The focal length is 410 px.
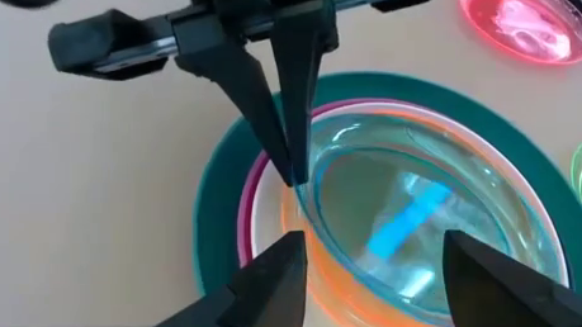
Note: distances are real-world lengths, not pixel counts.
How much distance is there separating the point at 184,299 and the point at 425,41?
32.7 cm

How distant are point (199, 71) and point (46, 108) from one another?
0.165 metres

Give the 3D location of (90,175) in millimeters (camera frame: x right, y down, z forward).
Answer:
(-127, 8, 277)

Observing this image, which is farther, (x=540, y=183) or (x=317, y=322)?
(x=540, y=183)

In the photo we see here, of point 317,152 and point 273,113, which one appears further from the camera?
point 317,152

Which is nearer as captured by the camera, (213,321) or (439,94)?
(213,321)

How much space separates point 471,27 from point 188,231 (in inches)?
14.29

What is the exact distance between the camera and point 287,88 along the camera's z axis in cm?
19.9

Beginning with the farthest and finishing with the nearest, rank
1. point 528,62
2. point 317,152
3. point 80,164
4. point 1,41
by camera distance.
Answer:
1. point 528,62
2. point 1,41
3. point 80,164
4. point 317,152

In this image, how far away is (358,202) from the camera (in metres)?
0.237

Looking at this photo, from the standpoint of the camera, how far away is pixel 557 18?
17.98 inches

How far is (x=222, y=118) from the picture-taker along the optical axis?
1.040ft

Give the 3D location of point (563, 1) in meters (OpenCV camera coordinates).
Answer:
(0.329, -0.196, 0.477)

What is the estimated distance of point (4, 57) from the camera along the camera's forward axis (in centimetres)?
32.8

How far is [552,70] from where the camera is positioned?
410 millimetres

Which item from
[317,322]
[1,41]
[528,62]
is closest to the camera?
[317,322]

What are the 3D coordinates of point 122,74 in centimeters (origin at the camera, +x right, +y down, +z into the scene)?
(-8.0, -4.2, 20.9)

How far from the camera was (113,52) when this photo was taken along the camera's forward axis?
0.193 metres

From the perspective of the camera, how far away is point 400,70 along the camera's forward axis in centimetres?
37.5

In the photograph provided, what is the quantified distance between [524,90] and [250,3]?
0.314 metres

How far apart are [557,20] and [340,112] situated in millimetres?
366

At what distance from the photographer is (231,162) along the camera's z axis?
249 millimetres
